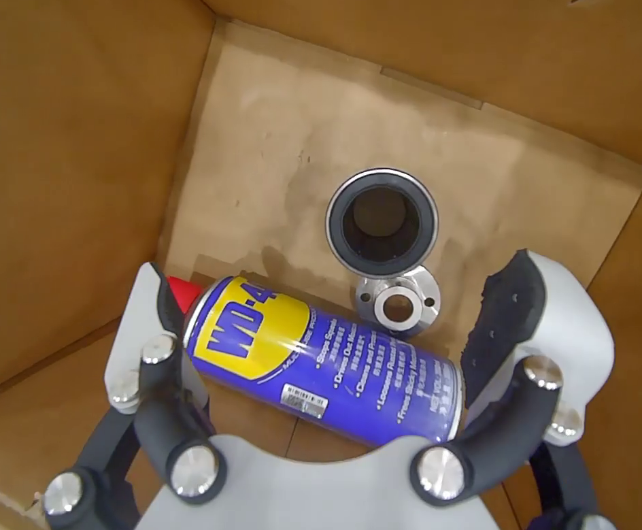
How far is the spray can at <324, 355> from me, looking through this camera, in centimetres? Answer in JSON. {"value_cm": 18.1}
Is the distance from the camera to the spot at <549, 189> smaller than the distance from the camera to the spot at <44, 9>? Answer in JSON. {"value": false}
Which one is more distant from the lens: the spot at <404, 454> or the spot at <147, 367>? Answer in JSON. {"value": "spot at <147, 367>"}
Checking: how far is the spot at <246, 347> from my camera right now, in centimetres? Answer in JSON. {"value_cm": 18.2}
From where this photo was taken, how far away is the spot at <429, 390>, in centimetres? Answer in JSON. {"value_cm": 17.8}
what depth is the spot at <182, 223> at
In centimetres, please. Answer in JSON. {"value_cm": 23.9}
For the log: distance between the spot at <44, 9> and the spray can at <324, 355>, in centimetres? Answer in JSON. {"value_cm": 19.0}
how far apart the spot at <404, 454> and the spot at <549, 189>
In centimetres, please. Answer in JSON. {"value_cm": 19.6}
